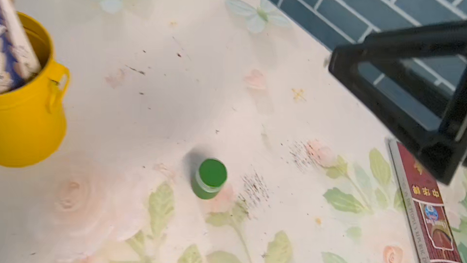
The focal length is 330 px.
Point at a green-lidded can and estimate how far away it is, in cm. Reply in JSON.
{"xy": [208, 181], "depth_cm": 34.1}
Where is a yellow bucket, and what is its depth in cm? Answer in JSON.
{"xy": [17, 125], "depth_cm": 28.5}
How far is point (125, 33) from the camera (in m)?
0.456
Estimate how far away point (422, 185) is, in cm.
42.2
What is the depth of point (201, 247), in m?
0.340
